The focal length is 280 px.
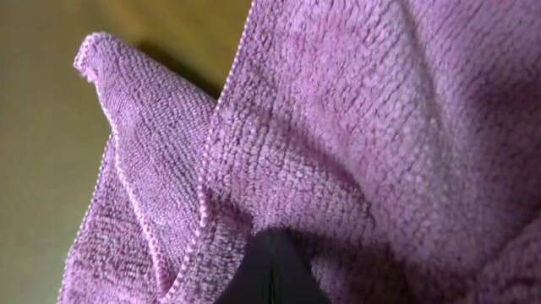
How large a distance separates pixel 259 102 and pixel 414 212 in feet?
0.203

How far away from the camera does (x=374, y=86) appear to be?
0.087m

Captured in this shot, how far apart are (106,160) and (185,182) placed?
0.044 m

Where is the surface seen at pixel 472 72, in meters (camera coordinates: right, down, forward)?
(0.061, -0.024, 0.082)

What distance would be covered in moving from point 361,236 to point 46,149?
144 mm

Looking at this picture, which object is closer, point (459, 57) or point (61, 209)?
point (459, 57)

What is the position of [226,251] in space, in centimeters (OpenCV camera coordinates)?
(-1.5, 3.6, 9.8)

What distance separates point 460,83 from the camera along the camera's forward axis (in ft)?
0.271

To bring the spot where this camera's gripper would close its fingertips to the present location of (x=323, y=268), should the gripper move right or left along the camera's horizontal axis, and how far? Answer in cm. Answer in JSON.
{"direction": "right", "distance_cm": 1.8}

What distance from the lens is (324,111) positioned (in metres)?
0.094

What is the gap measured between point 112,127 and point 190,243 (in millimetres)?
60

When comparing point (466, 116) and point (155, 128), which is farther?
point (155, 128)

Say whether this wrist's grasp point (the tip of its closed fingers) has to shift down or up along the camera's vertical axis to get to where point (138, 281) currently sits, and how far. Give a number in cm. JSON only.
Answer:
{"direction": "down", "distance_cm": 1.8}

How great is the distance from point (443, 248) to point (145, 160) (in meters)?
0.108

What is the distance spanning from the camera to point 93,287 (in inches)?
4.44

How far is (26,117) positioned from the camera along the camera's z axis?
0.134 metres

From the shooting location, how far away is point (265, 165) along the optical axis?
9.5 cm

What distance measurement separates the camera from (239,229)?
0.099m

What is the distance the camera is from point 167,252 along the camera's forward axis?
0.106m

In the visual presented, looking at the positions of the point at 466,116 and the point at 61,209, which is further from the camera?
the point at 61,209

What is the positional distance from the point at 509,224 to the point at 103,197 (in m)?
0.145

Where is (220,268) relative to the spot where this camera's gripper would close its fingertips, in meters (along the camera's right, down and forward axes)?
(-0.017, 0.007, 0.003)

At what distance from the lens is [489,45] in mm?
81

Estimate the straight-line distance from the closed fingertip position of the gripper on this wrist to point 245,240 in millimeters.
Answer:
9

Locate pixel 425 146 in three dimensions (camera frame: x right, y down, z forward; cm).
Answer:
(4.7, -0.1, 8.1)
